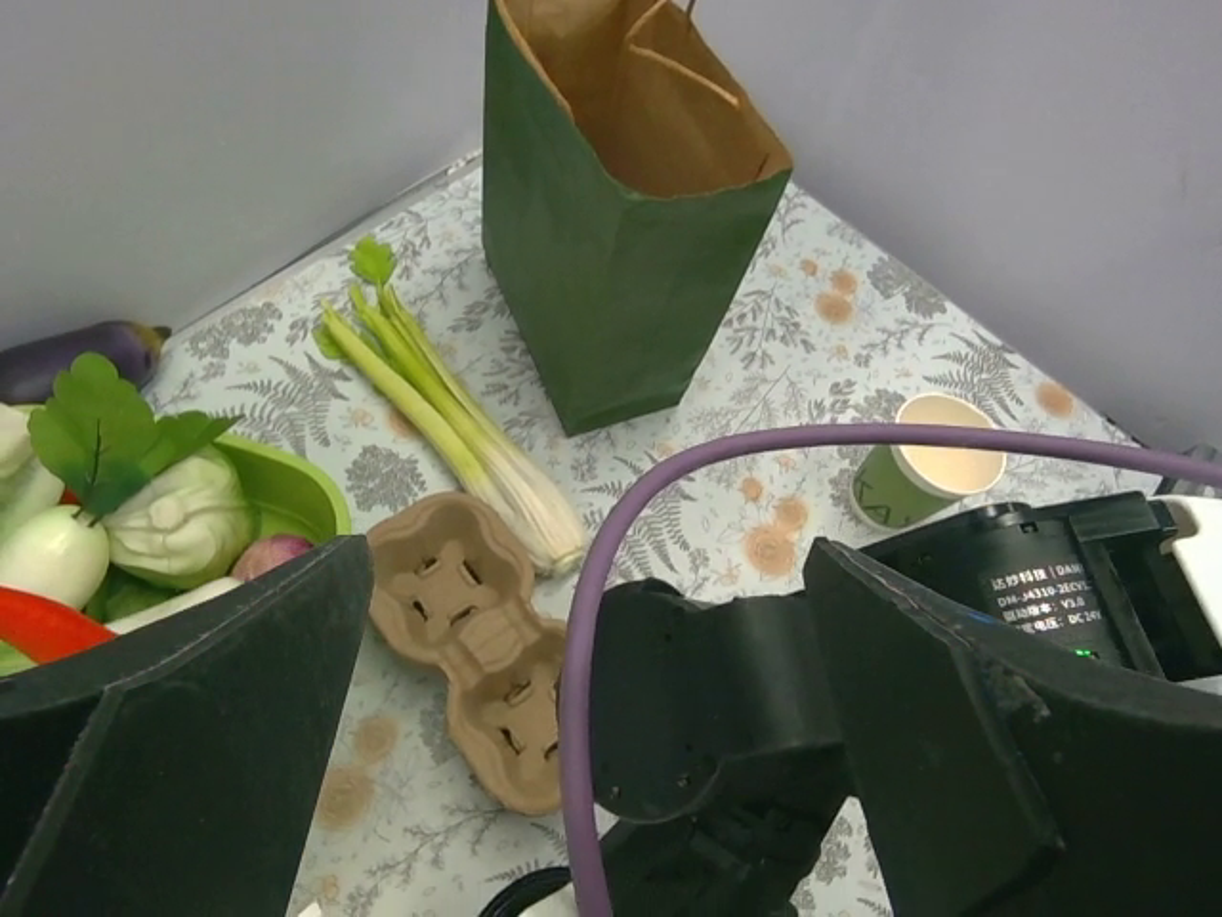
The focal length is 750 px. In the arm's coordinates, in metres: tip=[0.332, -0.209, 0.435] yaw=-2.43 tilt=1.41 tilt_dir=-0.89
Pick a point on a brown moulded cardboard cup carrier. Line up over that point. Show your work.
Brown moulded cardboard cup carrier: at (478, 650)
Spot straight below the gripper: (497, 785)
Offset right in the picture ≈ -0.017 m
Offset up in the picture ≈ 0.078 m
Picture right, in the arm's axes = (cos(yaw), sin(yaw)) = (cos(-2.43), sin(-2.43)) = (-0.757, -0.653)
Picture up, in the arm's axes = (-sin(yaw), cos(yaw)) = (0.653, -0.757)
Move = offset right × picture right + offset up × picture up = -0.017 × (-0.757, -0.653) + 0.078 × (0.653, -0.757) = (0.064, -0.048) m
Goal = tip + move = (0.332, -0.209) + (0.064, -0.048) = (0.396, -0.257) m
Length of the move = √(0.064² + (-0.048)²) = 0.080 m
Lined up before the move (within 0.02 m)? 0.080 ≥ 0.02, so no
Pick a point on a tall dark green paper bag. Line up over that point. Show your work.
Tall dark green paper bag: at (623, 251)
Spot straight below the gripper: (497, 785)
Offset right in the picture ≈ 0.045 m
Offset up in the picture ≈ 0.269 m
Picture right, in the arm's axes = (cos(yaw), sin(yaw)) = (cos(-2.43), sin(-2.43)) = (-0.757, -0.653)
Picture up, in the arm's axes = (-sin(yaw), cos(yaw)) = (0.653, -0.757)
Move = offset right × picture right + offset up × picture up = 0.045 × (-0.757, -0.653) + 0.269 × (0.653, -0.757) = (0.142, -0.233) m
Goal = tip + move = (0.332, -0.209) + (0.142, -0.233) = (0.474, -0.442) m
Length of the move = √(0.142² + (-0.233)²) = 0.273 m
Lined up before the move (within 0.02 m)? 0.273 ≥ 0.02, so no
